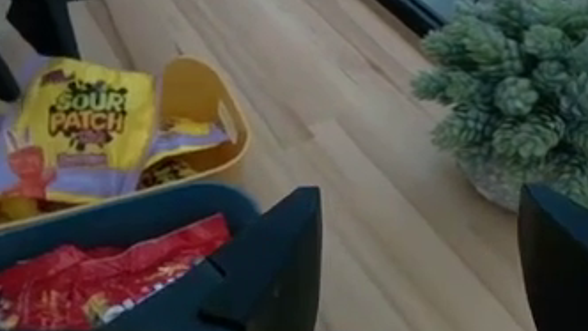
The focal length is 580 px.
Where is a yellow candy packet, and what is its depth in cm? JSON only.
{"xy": [77, 131], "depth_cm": 29.1}
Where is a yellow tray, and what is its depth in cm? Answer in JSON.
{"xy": [195, 96], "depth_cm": 36.3}
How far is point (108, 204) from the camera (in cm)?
27.3
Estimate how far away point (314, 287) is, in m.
0.094
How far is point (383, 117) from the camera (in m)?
0.439
